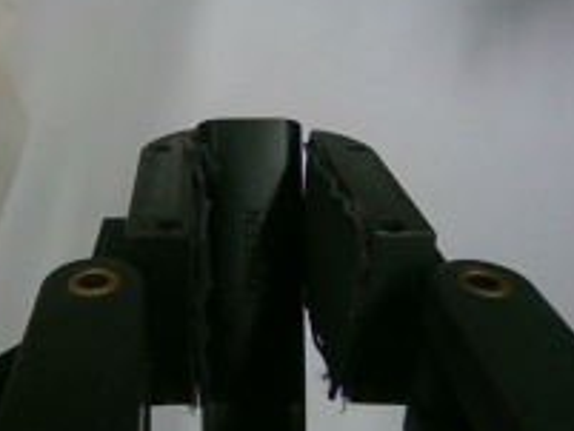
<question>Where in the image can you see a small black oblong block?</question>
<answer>x=249, y=295</answer>
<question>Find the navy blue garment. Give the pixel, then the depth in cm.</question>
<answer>I can't tell, because I don't see any navy blue garment.</answer>
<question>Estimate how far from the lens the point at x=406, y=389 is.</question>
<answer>7.9 cm</answer>
